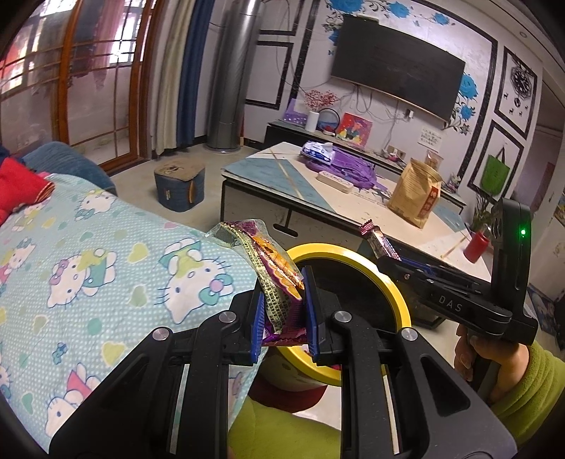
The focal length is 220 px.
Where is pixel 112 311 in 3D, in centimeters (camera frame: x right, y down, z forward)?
(-18.7, 9.5, 17.2)

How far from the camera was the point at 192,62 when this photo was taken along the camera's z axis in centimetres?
143.4

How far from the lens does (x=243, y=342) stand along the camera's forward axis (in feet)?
0.219

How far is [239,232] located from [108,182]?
0.917m

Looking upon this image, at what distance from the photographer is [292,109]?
2037 millimetres

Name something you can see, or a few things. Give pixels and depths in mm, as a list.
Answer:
- crumpled purple-and-orange snack wrapper (272,268): 106 mm
- cartoon-cat blanket (106,247): 238 mm

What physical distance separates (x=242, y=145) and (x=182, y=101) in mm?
983

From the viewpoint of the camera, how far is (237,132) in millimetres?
2224

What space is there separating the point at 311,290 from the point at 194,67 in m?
2.197

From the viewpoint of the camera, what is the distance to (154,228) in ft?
0.954

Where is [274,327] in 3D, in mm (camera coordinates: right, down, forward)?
(-3, 49, 97)

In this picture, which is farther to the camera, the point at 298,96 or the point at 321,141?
the point at 298,96

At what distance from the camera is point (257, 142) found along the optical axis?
2425 mm

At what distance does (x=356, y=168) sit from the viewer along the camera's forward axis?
103.2cm

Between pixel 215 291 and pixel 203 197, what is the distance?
129.0cm

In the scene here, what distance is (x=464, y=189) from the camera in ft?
5.481

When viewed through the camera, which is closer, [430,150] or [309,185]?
[309,185]
